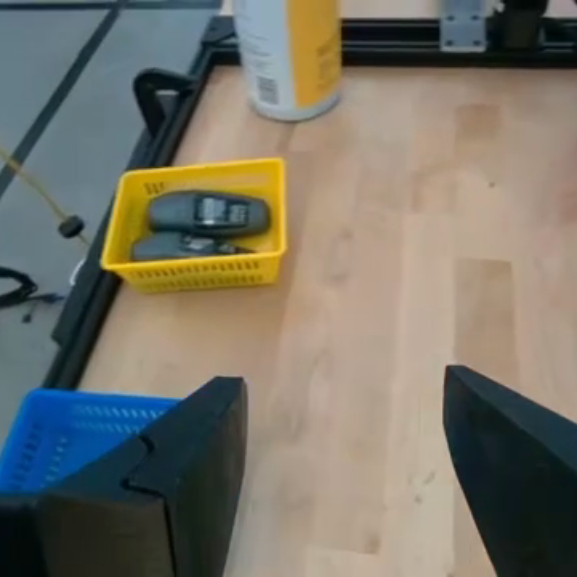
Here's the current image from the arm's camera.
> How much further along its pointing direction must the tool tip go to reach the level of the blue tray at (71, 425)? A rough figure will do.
0.23 m
